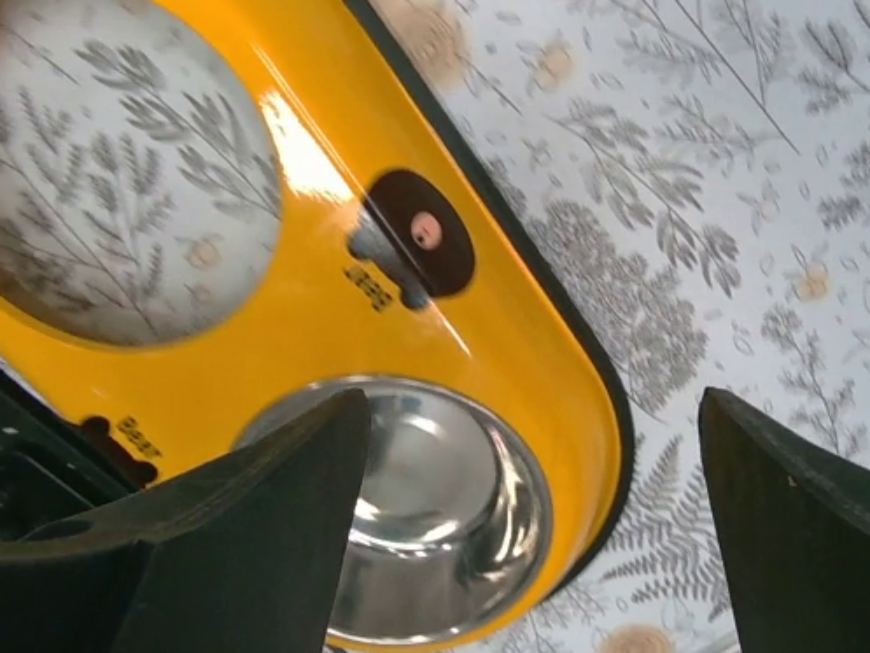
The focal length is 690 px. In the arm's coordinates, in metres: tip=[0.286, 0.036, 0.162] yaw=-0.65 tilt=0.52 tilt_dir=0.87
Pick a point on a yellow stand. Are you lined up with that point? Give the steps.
Yellow stand: pixel (242, 265)
Going straight down, the gripper lands at: (528, 238)
Gap right in the image ≈ -0.122 m
Gap up in the image ≈ -0.011 m
Image right, in the arm's axes = (cos(yaw), sin(yaw)) = (cos(-0.65), sin(-0.65)) = (0.796, -0.605)
Image up, in the arm's axes = (-sin(yaw), cos(yaw)) = (0.605, 0.796)
Move = gap right × image right + gap up × image up = -0.122 × (0.796, -0.605) + (-0.011) × (0.605, 0.796) = (-0.104, 0.065) m
Target = tip + move = (0.286, 0.036) + (-0.104, 0.065) = (0.182, 0.101) m
Length of the move = √((-0.104)² + 0.065²) = 0.123 m
Lined up (within 0.02 m)? 0.123 ≥ 0.02, so no
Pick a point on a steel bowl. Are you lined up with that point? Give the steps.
Steel bowl: pixel (424, 510)
Going straight down, the gripper lands at: (528, 238)
Gap right in the image ≈ -0.052 m
Gap up in the image ≈ -0.138 m
Image right, in the arm's axes = (cos(yaw), sin(yaw)) = (cos(-0.65), sin(-0.65)) = (0.796, -0.605)
Image up, in the arm's axes = (-sin(yaw), cos(yaw)) = (0.605, 0.796)
Move = gap right × image right + gap up × image up = -0.052 × (0.796, -0.605) + (-0.138) × (0.605, 0.796) = (-0.125, -0.078) m
Target = tip + move = (0.286, 0.036) + (-0.125, -0.078) = (0.161, -0.042) m
Length of the move = √((-0.125)² + (-0.078)²) = 0.147 m
Lined up (within 0.02 m)? 0.147 ≥ 0.02, so no
